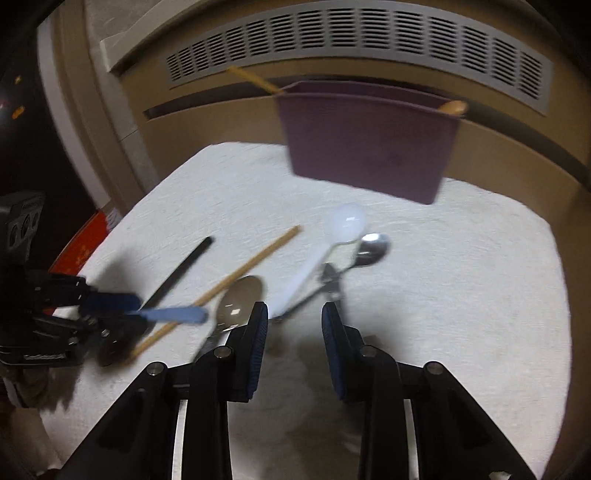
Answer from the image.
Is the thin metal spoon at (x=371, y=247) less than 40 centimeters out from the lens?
yes
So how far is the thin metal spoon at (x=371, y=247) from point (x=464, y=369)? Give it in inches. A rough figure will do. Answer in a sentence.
A straight line from the thin metal spoon at (x=371, y=247) to point (x=464, y=369) would be 5 inches long.
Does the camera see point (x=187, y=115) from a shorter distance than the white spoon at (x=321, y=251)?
no
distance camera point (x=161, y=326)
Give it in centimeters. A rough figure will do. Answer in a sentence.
From the lens, point (x=161, y=326) is about 16 centimeters away.
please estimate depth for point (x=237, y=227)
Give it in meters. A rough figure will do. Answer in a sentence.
The distance between the lens and point (x=237, y=227) is 0.22 meters.
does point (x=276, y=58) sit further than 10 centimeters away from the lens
yes
